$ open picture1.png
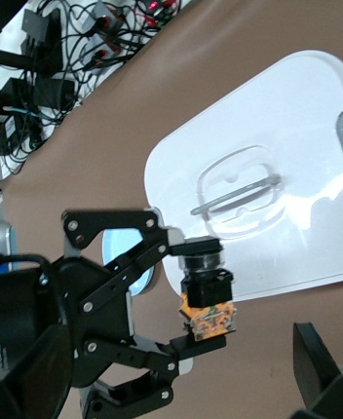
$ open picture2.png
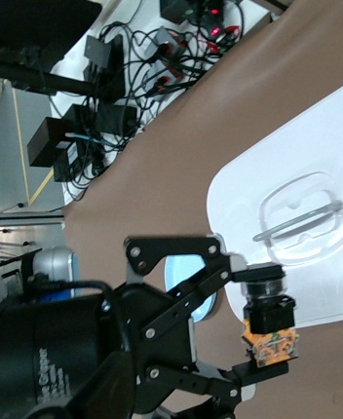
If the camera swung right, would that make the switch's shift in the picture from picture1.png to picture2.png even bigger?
no

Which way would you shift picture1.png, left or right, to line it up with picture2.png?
right

